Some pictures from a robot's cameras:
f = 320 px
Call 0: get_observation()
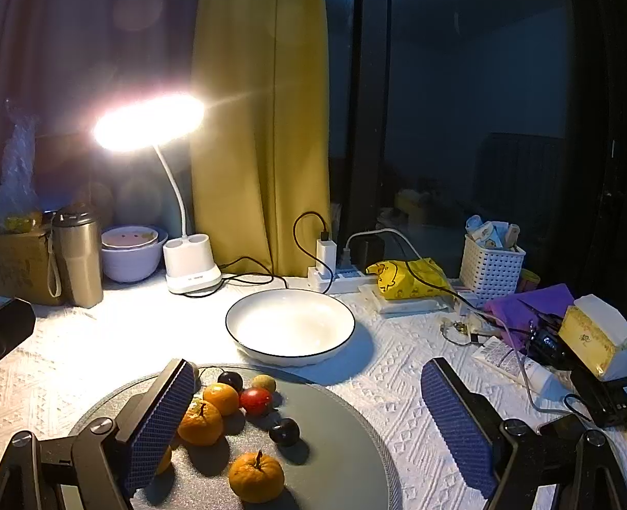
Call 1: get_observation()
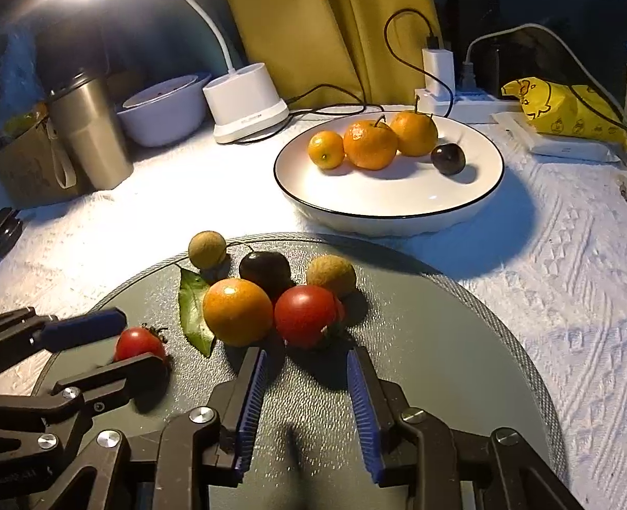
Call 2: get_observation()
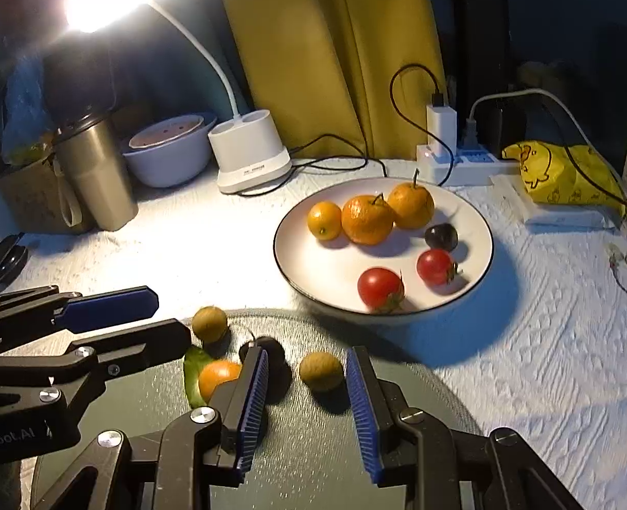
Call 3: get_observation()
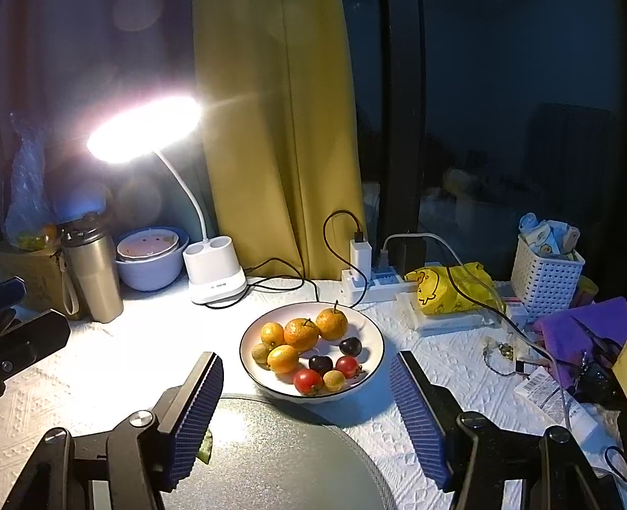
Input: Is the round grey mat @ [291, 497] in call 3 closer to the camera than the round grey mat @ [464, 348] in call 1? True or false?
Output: false
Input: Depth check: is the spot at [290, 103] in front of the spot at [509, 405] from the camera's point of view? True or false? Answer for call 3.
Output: false
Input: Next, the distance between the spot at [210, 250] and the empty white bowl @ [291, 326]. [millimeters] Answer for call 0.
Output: 244 mm
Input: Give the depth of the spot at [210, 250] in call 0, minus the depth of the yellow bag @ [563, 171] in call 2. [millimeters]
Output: 361 mm
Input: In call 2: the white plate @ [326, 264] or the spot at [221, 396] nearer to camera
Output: the spot at [221, 396]
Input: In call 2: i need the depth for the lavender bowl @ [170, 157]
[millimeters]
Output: 383 mm
